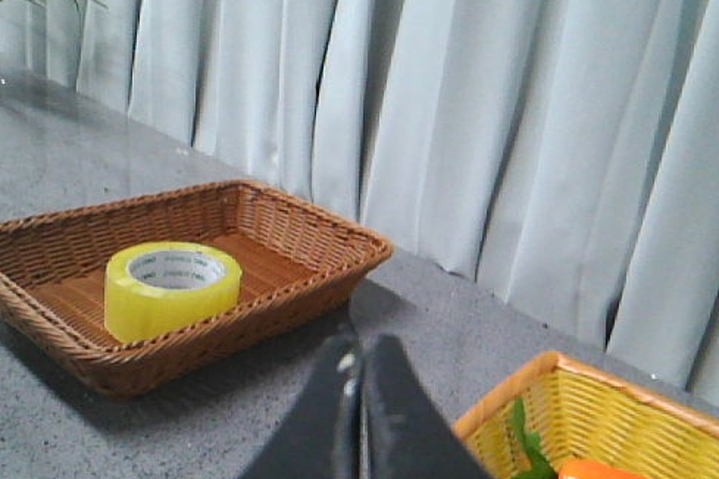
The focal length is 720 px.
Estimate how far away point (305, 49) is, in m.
0.92
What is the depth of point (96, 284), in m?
0.67
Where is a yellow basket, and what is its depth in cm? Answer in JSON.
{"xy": [588, 412], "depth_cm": 54.3}
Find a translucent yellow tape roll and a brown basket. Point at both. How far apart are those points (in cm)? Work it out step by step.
Translucent yellow tape roll: at (144, 290), depth ≈ 56.4 cm
Brown basket: at (302, 256), depth ≈ 77.1 cm
Offset across the image ≈ 10.6 cm
Depth offset = 77.1 - 56.4 = 20.7 cm
Distance = √(offset across the image² + depth offset²) = √(10.6² + 20.7²) = 23.3 cm
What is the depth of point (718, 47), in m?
0.60
